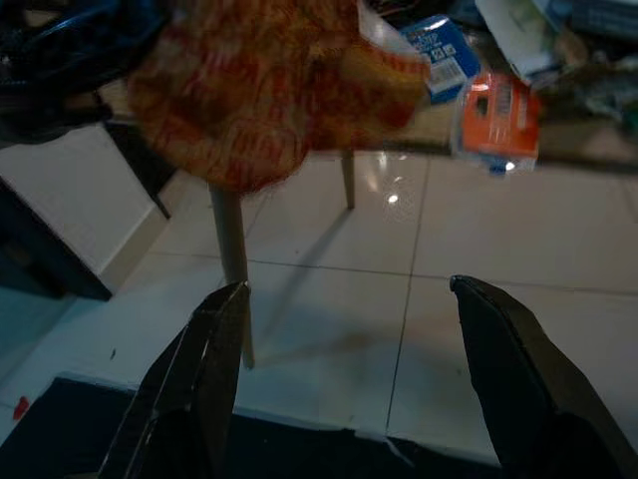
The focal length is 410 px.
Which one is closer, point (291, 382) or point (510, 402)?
point (510, 402)

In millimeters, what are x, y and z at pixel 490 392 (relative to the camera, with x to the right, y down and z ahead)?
(37, 34, 87)

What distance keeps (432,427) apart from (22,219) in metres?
1.082

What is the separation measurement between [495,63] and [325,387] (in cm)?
79.1

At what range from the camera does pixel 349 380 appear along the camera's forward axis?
0.916 m

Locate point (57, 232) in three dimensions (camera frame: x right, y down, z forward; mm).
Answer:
(-702, -5, 1076)

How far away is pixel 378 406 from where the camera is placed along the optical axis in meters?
0.865

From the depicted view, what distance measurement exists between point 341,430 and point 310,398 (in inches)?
3.89

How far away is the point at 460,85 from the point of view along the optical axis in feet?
0.970

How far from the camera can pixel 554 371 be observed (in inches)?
2.84

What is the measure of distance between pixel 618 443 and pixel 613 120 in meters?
0.243

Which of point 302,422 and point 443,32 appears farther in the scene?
point 302,422

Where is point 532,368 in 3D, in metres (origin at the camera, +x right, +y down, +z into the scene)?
(0.039, 0.024, 0.073)

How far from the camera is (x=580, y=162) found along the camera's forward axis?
0.765ft

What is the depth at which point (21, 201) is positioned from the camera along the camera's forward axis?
0.976 m

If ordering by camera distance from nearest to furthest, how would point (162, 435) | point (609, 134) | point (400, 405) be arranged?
point (162, 435) < point (609, 134) < point (400, 405)

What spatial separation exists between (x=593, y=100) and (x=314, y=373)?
0.829m

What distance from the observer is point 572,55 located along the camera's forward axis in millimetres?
266

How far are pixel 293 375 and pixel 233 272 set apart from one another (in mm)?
396

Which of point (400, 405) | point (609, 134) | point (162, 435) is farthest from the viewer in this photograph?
point (400, 405)

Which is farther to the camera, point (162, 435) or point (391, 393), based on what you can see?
point (391, 393)

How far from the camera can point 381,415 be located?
0.852 metres

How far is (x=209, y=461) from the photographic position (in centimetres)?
7.3
